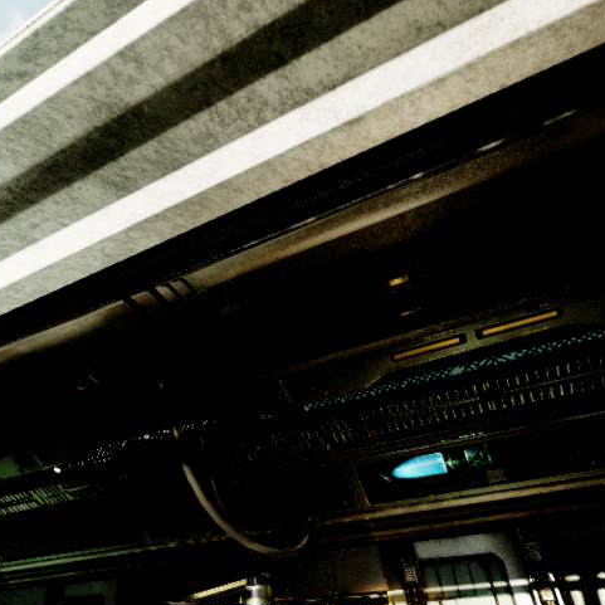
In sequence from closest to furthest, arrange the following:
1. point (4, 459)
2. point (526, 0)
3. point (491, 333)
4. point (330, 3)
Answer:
1. point (330, 3)
2. point (526, 0)
3. point (491, 333)
4. point (4, 459)

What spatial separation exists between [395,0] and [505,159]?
1.46 meters

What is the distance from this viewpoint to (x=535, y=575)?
509 centimetres

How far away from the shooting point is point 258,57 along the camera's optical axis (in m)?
0.78

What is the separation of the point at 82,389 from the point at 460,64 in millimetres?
3449

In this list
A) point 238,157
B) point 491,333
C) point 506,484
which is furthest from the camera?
point 506,484

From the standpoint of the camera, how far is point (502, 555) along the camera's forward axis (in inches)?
215

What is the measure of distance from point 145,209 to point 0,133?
0.33m

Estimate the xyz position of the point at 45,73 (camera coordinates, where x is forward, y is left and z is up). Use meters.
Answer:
(0.75, 0.48, 0.42)

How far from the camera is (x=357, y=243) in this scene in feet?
9.02

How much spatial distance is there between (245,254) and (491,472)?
657 centimetres

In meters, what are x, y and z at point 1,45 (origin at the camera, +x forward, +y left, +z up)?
(0.70, 0.52, 0.44)

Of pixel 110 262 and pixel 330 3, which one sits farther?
pixel 110 262

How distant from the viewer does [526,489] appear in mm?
4702

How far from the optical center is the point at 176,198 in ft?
3.41

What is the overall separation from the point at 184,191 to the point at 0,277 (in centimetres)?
67

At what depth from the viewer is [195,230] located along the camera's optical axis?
1141mm

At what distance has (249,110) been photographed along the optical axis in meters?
0.87

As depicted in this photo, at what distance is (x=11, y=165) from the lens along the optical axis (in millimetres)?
892

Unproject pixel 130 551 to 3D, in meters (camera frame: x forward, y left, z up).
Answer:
(6.35, 2.84, -4.10)

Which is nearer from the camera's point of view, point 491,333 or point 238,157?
point 238,157

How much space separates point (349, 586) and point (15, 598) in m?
7.56

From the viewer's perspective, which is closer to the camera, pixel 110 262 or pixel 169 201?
pixel 169 201
